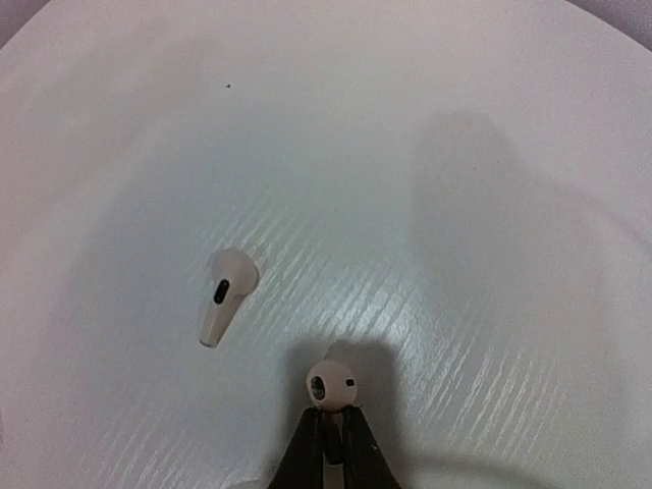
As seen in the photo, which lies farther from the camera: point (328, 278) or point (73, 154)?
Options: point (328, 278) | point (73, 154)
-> point (73, 154)
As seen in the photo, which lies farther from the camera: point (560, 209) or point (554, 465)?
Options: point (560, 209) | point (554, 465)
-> point (560, 209)
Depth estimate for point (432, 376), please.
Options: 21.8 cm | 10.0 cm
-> 10.0 cm
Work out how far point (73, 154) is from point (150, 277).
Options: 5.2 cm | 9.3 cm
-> 9.3 cm
